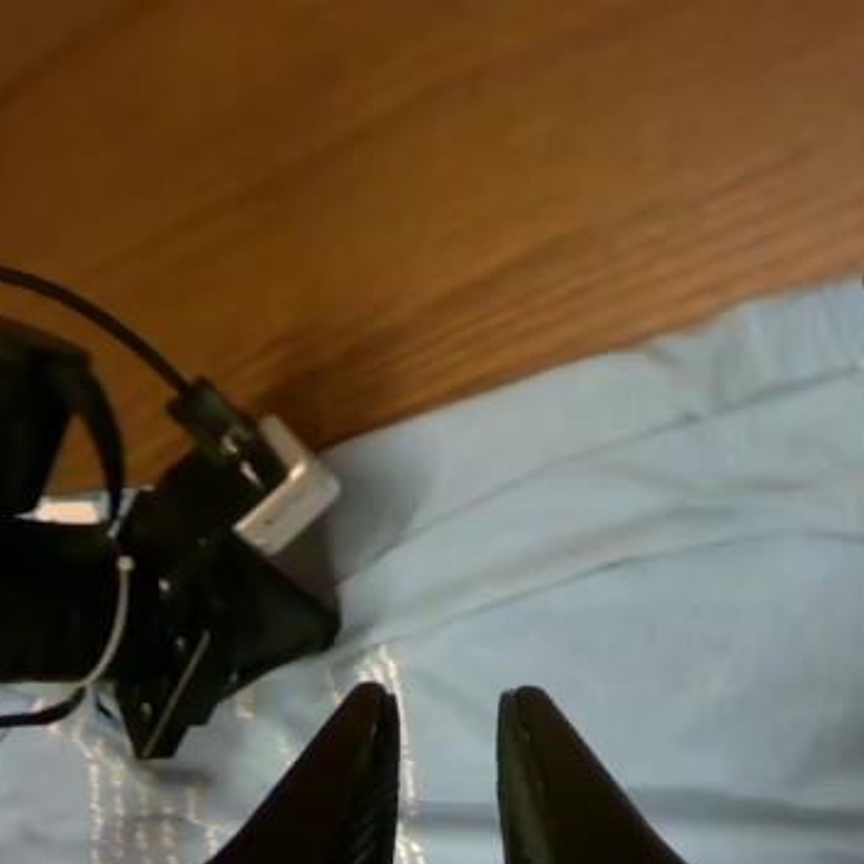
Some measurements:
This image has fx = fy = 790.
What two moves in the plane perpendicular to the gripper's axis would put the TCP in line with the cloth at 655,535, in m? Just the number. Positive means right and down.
+0.085, +0.101
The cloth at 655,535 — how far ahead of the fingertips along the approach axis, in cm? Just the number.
20.7
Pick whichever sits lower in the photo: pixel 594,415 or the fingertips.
the fingertips
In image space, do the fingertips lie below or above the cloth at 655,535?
below
